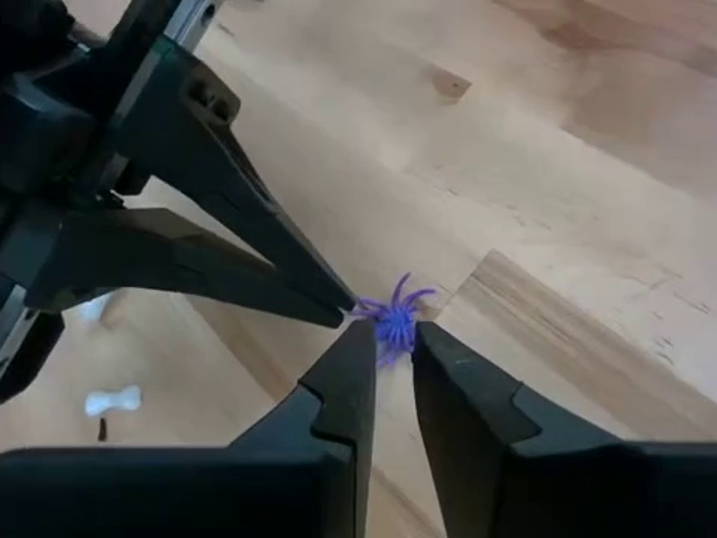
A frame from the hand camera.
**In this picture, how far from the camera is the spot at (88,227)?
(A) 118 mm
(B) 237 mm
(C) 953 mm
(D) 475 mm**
A

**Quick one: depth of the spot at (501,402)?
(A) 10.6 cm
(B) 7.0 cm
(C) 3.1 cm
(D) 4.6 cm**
B

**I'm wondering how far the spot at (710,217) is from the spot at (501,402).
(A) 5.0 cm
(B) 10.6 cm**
B

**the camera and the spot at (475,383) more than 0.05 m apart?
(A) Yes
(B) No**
A

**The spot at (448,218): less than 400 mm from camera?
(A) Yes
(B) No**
A

